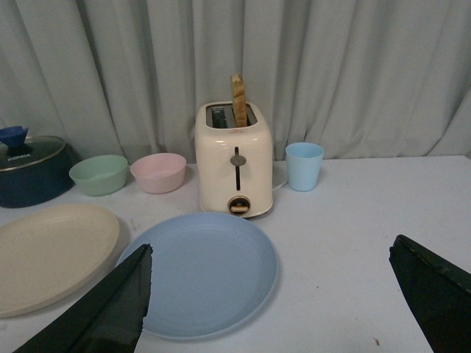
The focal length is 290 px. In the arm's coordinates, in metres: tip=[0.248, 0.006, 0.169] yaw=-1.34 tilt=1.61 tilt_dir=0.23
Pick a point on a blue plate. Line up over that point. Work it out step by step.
Blue plate: at (203, 272)
Going straight down, the gripper lands: below the image
Error right in the image: about -0.063 m
Error up in the image: about 0.236 m
Image right, in the arm's axes = (cos(yaw), sin(yaw)) = (cos(-1.34), sin(-1.34)) = (0.229, -0.973)
Image up, in the arm's axes = (-sin(yaw), cos(yaw)) = (0.973, 0.229)
Move = error right * image right + error up * image up = -0.063 * (0.229, -0.973) + 0.236 * (0.973, 0.229) = (0.215, 0.115) m
Target = tip + move = (0.248, 0.006) + (0.215, 0.115) = (0.463, 0.121) m
Distance to move = sqrt(0.215^2 + 0.115^2) = 0.244 m
Lined up before moving (within 0.02 m)? 0.244 >= 0.02, so no
